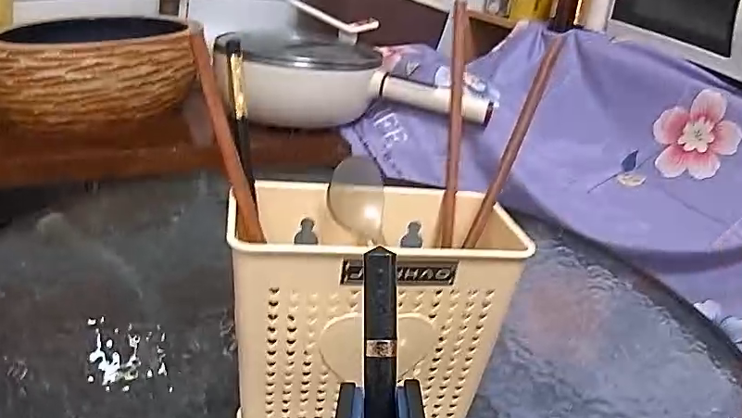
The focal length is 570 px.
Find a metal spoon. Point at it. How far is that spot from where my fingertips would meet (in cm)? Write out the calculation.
Where the fingertips would meet: pixel (381, 400), depth ≈ 13.1 cm
Metal spoon: pixel (355, 194), depth ≈ 29.0 cm
Ahead = object depth - fingertip depth = 29.0 - 13.1 = 15.9 cm
Right of the fingertips ≈ -1.4 cm
Down from the fingertips ≈ -6.4 cm
Distance = √(ahead² + right² + down²) = √(15.9² + (-1.4)² + (-6.4)²) = 17.2 cm
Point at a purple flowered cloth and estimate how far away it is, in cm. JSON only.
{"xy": [643, 152], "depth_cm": 90.5}
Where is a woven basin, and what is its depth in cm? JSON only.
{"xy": [93, 72], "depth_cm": 67.6}
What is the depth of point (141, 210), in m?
0.58
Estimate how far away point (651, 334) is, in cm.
51.3
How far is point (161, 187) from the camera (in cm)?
64.4
